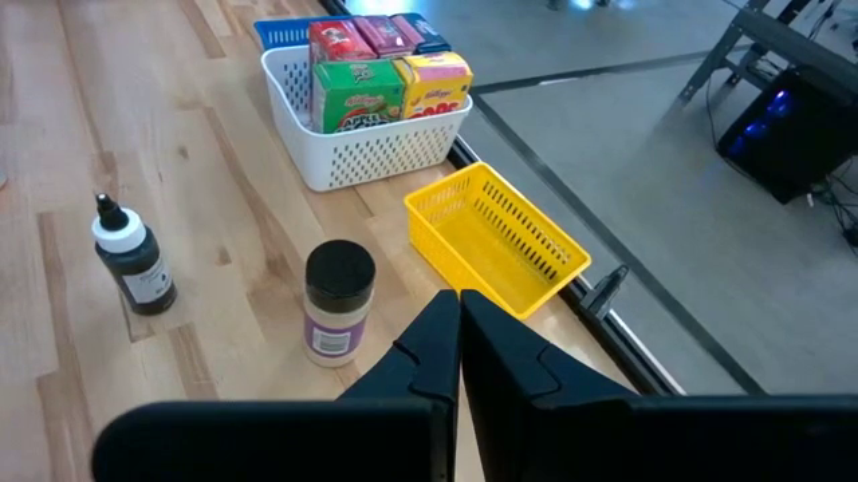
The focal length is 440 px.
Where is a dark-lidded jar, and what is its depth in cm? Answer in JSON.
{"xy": [341, 265], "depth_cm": 28.1}
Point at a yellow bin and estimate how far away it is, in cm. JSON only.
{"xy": [484, 236], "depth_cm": 46.5}
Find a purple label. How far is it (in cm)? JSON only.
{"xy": [331, 342], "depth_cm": 31.8}
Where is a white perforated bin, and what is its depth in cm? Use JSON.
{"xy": [350, 158], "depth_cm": 42.5}
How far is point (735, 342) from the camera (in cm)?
154.8
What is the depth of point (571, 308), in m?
0.430
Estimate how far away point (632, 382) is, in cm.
39.5
